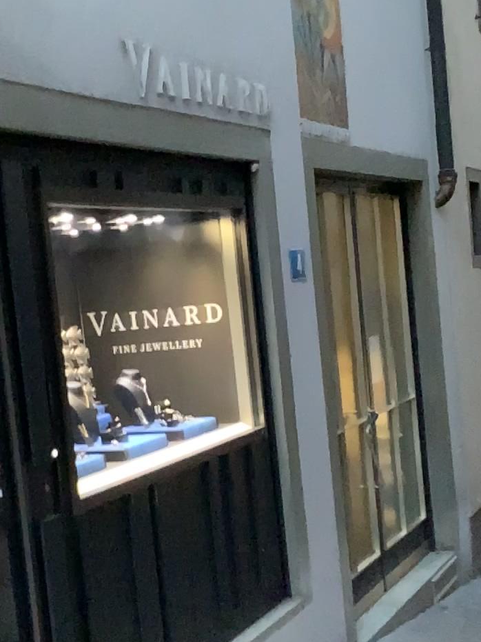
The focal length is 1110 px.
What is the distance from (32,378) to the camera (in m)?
3.65

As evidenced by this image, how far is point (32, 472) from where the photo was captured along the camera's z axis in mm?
3618

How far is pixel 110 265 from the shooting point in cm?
408

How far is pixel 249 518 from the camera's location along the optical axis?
4.95 m

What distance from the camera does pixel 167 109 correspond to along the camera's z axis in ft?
14.5

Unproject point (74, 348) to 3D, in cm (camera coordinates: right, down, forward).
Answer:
(-57, 9, 378)

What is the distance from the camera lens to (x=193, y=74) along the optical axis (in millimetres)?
4636

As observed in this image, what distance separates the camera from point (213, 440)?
4.53m

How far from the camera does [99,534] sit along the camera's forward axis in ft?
12.9

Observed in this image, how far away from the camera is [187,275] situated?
458cm
